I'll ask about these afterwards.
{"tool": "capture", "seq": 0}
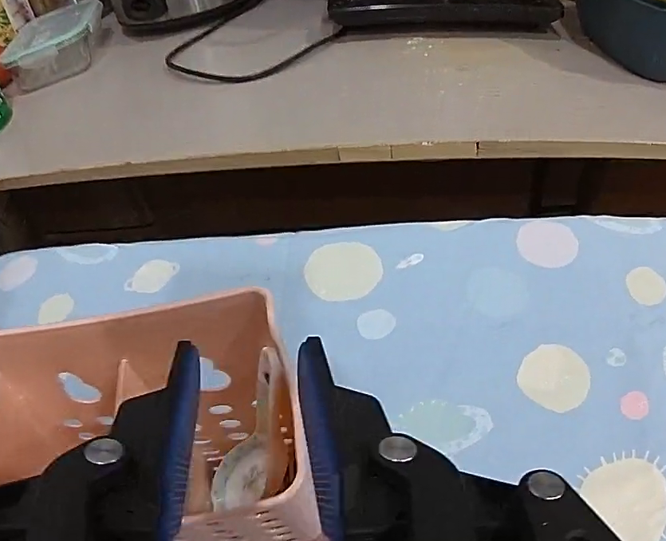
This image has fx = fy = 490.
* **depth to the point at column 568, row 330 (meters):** 0.29
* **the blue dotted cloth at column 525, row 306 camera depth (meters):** 0.31
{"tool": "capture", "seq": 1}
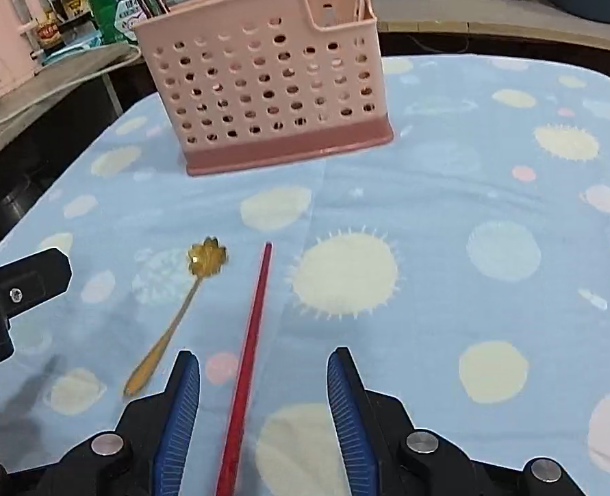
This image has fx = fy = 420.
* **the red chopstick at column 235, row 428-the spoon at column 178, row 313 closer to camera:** red chopstick
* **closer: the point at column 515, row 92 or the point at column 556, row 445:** point at column 556, row 445
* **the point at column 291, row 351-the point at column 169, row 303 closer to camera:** point at column 291, row 351
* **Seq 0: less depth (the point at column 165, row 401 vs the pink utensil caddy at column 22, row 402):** point at column 165, row 401
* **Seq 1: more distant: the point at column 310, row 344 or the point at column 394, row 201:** point at column 394, row 201
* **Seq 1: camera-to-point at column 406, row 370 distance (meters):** 0.20
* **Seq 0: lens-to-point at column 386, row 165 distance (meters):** 0.47
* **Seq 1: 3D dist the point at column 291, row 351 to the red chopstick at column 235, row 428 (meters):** 0.05
